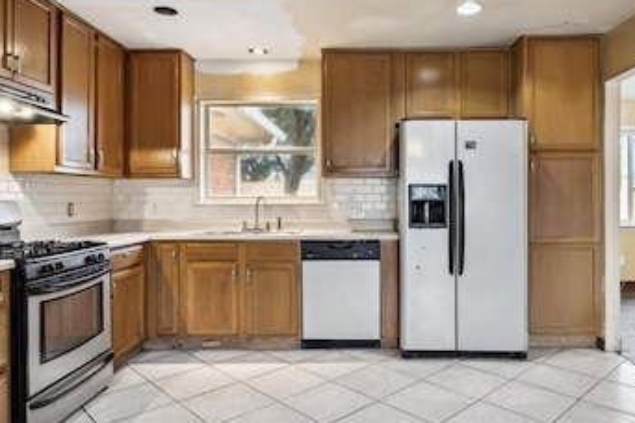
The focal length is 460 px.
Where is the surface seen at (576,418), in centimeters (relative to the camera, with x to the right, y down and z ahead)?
(136, 108, 234)

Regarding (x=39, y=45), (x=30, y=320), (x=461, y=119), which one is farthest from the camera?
(x=461, y=119)

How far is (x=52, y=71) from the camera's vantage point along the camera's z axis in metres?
3.00

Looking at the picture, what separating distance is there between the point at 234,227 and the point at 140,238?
2.83 feet

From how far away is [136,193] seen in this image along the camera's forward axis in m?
4.21

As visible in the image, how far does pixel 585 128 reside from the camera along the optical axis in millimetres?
3297

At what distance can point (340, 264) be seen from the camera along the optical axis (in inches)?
138

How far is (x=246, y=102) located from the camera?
4147mm

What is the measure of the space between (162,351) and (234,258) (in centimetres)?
89

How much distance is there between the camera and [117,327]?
3243 millimetres

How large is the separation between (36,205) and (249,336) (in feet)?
5.73

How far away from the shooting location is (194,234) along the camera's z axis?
3.69 meters

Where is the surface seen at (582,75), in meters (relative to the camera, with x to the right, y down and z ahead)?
(2.01, -1.04, 3.29)

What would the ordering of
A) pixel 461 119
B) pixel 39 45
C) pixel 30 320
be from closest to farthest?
1. pixel 30 320
2. pixel 39 45
3. pixel 461 119

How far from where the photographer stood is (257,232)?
12.5 ft

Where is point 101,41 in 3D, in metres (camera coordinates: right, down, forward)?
(-1.59, -1.27, 3.52)

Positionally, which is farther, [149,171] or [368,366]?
[149,171]

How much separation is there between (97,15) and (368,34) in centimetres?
187

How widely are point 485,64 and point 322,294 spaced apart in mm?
2290

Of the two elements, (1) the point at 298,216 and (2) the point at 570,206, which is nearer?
(2) the point at 570,206

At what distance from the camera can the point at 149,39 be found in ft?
12.0

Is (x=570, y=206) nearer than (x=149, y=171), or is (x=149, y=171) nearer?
(x=570, y=206)

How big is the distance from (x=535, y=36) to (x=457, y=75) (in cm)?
64
